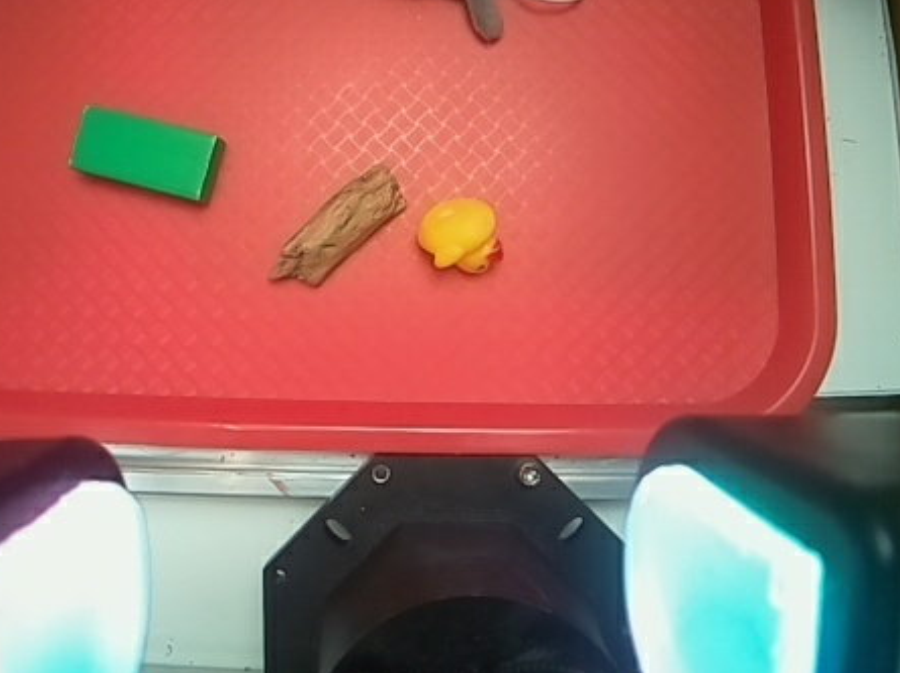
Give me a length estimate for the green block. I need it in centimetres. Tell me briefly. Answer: The longest measurement of the green block is around 6.6 centimeters.
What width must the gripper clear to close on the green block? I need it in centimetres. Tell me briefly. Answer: The true width of the green block is 3.0 centimeters.
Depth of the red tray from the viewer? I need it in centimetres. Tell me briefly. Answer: In camera coordinates, the red tray has a depth of 29.0 centimeters.
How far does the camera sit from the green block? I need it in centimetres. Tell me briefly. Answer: In this image, the depth of the green block is roughly 29.1 centimeters.
